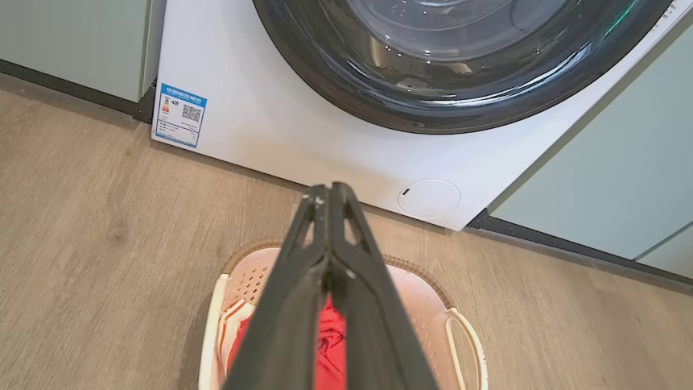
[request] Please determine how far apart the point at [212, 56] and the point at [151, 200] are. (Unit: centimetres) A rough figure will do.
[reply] 24 centimetres
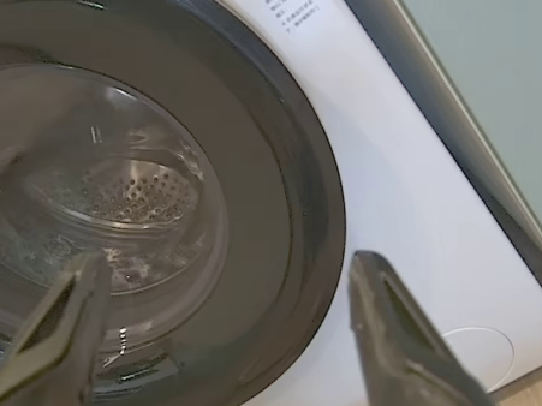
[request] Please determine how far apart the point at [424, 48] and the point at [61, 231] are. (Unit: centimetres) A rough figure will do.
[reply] 36 centimetres
